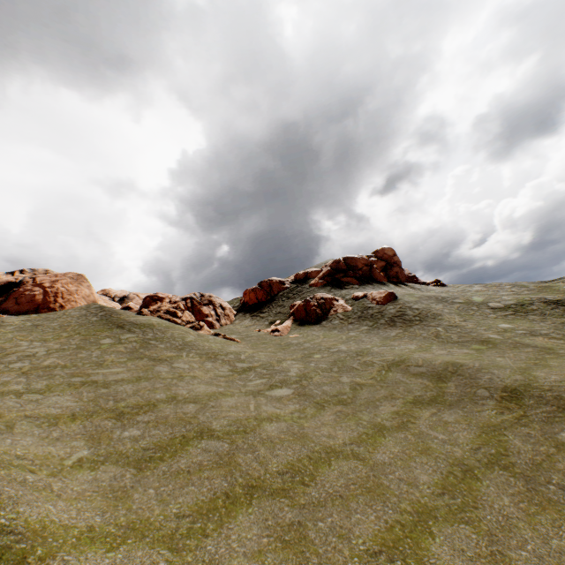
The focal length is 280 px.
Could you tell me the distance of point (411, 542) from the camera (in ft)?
21.4

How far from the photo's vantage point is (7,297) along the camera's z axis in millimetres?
30469

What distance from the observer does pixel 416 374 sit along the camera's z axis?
53.2 ft

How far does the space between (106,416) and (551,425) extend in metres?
17.0

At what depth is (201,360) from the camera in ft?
63.2

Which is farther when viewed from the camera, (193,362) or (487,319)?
(487,319)

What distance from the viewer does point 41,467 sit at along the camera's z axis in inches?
301

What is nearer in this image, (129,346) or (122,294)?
(129,346)

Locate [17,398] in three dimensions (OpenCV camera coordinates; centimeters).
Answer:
(-1081, 473, 1152)

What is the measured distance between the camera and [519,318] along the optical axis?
25188 millimetres

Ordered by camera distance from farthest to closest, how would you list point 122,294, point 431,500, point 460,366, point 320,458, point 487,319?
point 122,294
point 487,319
point 460,366
point 320,458
point 431,500

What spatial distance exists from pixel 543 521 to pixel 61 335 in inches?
1065

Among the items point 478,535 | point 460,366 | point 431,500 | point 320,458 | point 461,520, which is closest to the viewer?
point 478,535

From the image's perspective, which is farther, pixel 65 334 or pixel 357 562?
pixel 65 334

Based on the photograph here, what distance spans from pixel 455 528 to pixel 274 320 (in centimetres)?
2996

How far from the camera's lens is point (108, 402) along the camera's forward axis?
1223 cm

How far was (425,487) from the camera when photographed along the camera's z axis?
8.30 metres

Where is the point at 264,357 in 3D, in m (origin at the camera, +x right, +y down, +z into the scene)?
(-1.35, 5.62, 21.02)

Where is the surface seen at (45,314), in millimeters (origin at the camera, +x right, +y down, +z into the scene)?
(-23599, 3208, 28125)

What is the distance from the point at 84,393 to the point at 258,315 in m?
27.9

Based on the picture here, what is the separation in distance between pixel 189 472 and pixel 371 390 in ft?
33.0

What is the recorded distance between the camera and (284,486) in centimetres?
815

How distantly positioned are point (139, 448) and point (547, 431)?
47.7ft
